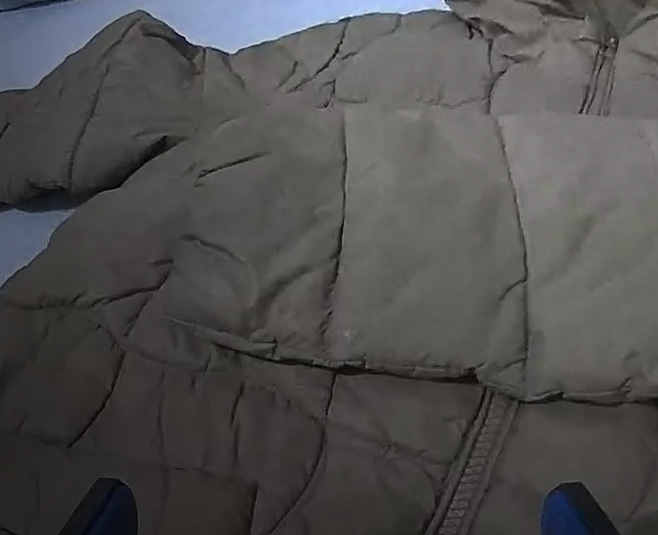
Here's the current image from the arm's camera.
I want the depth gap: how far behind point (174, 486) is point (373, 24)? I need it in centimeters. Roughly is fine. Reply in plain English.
Just about 20 cm.
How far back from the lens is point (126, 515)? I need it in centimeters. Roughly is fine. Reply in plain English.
It's about 10 cm away.
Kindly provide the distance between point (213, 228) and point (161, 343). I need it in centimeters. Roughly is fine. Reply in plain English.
approx 5 cm
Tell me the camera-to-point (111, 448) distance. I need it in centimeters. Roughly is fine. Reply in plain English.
I'd say 23 cm.
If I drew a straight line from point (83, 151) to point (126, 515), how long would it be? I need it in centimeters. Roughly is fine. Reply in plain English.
Just about 28 cm.
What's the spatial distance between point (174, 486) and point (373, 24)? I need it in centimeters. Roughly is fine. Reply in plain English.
33 cm or so.
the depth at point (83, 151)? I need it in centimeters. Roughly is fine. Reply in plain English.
The depth is 33 cm.
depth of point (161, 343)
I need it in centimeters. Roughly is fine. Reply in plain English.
It's about 25 cm away.
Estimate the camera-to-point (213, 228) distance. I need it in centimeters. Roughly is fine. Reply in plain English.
25 cm, roughly.
